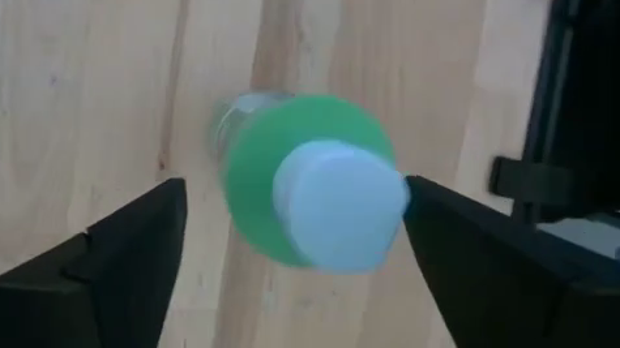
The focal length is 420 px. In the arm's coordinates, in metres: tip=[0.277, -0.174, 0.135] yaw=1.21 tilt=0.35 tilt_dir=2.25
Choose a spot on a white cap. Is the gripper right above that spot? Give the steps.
White cap: pixel (338, 205)
Where the gripper would land: (291, 191)
Error right in the image ≈ 0.005 m
Error up in the image ≈ 0.002 m
Image right, in the arm's axes = (cos(yaw), sin(yaw)) = (cos(1.21), sin(1.21)) = (0.353, 0.936)
Image up, in the arm's axes = (-sin(yaw), cos(yaw)) = (-0.936, 0.353)
Move = error right × image right + error up × image up = 0.005 × (0.353, 0.936) + 0.002 × (-0.936, 0.353) = (0.000, 0.005) m
Target = tip + move = (0.277, -0.174) + (0.000, 0.005) = (0.277, -0.169) m
Length of the move = √(0.000² + 0.005²) = 0.005 m
Lined up (within 0.02 m)? 0.005 < 0.02, so yes
